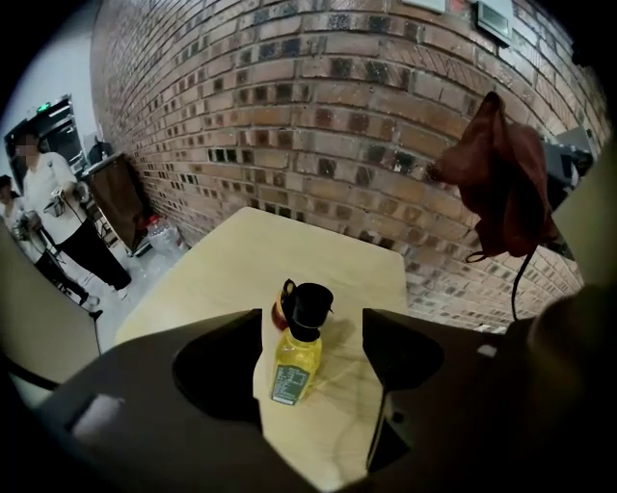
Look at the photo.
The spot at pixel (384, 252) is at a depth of 430 mm.
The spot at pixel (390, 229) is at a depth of 402 mm.
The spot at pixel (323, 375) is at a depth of 201 mm.
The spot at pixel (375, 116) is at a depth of 237 mm.
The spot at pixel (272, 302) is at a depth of 293 mm.
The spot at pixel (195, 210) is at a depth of 747 mm.
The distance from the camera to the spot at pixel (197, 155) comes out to 465 mm.
